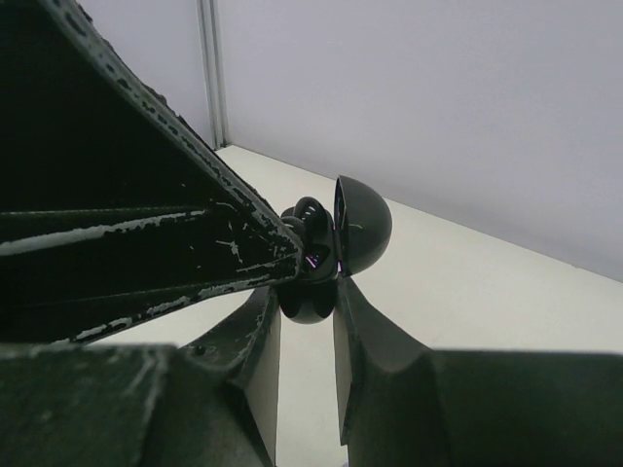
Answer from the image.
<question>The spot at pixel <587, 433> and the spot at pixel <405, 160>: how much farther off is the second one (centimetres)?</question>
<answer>62.1cm</answer>
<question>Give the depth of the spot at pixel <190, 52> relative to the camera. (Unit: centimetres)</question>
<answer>77.0cm</answer>
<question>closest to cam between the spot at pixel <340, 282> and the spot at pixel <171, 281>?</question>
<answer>The spot at pixel <171, 281></answer>
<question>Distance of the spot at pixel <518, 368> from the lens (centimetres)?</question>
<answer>3.3cm</answer>
